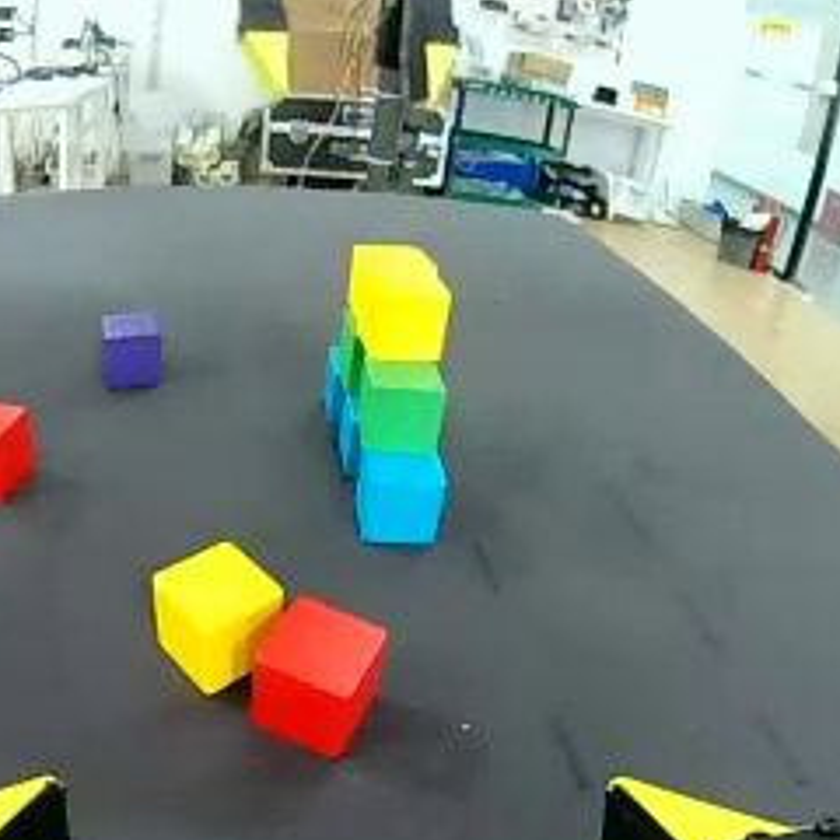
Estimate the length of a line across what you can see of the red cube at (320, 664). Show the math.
True span ≈ 4.1 cm
Endpoints: (288, 740), (342, 614)
Span in pixels = √((342 - 288)² + (740 - 614)²) = 137 px
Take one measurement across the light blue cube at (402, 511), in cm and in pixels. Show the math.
True span ≈ 3.6 cm
Endpoints: (402, 453), (402, 544)
Span in pixels = 544 - 453 = 91 px
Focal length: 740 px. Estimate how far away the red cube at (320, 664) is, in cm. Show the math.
Depth = focal length × true span / span in pixels = 740 × 4.1 / 137 = 22.1 cm
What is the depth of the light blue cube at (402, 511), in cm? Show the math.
Depth = focal length × true span / span in pixels = 740 × 3.6 / 91 = 29.3 cm
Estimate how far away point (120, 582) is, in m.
0.261
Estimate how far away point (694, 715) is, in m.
0.239
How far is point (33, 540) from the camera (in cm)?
27.2
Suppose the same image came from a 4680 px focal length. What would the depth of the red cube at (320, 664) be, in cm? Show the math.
Depth = focal length × true span / span in pixels = 4680 × 4.1 / 137 = 140.1 cm
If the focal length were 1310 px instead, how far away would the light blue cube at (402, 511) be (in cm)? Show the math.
Depth = focal length × true span / span in pixels = 1310 × 3.6 / 91 = 51.8 cm
